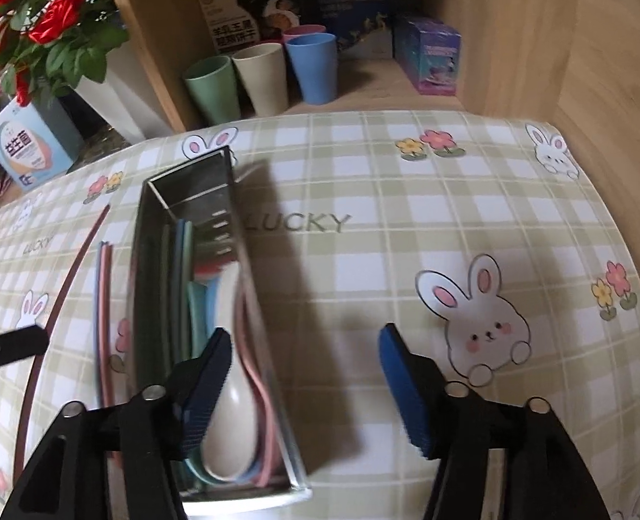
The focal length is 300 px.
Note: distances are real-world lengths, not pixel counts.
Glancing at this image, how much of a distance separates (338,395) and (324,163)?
0.220 metres

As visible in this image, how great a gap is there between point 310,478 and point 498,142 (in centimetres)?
38.3

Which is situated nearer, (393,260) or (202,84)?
(393,260)

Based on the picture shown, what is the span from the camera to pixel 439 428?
0.210 ft

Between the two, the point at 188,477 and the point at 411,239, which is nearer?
the point at 188,477

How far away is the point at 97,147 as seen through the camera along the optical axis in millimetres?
489

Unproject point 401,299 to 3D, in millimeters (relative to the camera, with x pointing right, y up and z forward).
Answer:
(57, -28, 203)

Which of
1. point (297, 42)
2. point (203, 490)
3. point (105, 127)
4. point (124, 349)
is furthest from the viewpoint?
point (105, 127)

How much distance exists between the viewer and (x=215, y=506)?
101 millimetres

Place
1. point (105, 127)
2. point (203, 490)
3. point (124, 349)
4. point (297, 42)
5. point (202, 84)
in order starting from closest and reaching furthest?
point (203, 490), point (124, 349), point (202, 84), point (297, 42), point (105, 127)

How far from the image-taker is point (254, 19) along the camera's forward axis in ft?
1.243

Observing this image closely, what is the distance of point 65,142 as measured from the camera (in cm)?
43.4

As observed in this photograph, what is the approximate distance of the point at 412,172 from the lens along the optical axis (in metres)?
0.275

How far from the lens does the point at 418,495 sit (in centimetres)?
12.8

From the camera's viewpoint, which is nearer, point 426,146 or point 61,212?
point 426,146

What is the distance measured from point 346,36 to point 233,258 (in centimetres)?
51.7

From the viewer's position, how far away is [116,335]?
0.209 metres

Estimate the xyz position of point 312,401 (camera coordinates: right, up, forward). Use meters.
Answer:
(-0.004, -0.088, 0.170)

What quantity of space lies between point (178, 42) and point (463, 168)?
0.409 m

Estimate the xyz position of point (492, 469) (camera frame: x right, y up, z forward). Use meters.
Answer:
(0.111, -0.131, 0.129)

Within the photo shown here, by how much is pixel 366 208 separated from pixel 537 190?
0.194m

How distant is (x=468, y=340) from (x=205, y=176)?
0.277 m

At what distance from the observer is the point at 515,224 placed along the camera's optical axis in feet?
0.748
